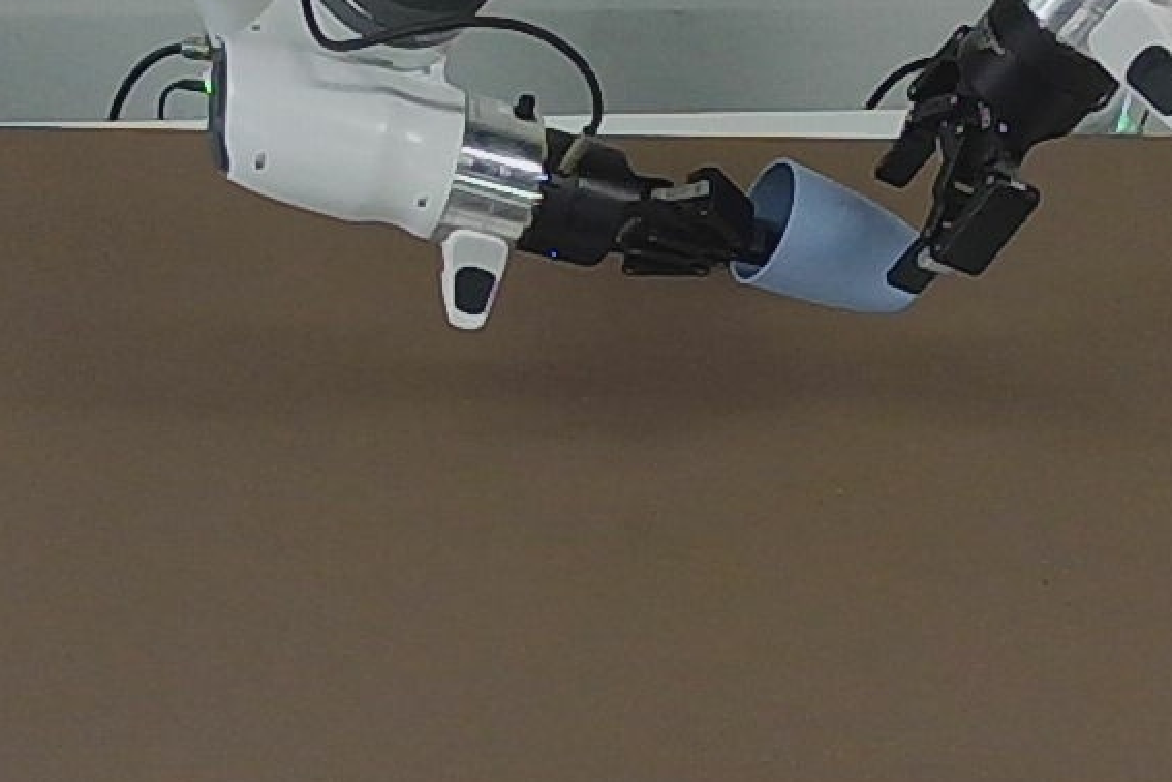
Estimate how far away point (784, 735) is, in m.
0.897
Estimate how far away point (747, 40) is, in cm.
194.5
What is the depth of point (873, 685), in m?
0.919
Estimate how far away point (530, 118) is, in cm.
72.1
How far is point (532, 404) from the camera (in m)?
1.057
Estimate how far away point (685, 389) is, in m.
1.068
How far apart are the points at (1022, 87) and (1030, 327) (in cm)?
51.0
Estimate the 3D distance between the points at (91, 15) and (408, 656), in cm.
135.2
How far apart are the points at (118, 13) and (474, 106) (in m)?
1.394
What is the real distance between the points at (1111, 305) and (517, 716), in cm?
62.4
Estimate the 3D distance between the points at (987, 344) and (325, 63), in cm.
64.5
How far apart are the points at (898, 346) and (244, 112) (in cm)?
62.1
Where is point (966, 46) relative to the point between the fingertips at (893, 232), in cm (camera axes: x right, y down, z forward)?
2.0, -8.6, -9.3
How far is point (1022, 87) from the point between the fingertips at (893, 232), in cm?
13.9
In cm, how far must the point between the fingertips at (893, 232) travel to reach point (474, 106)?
25.4
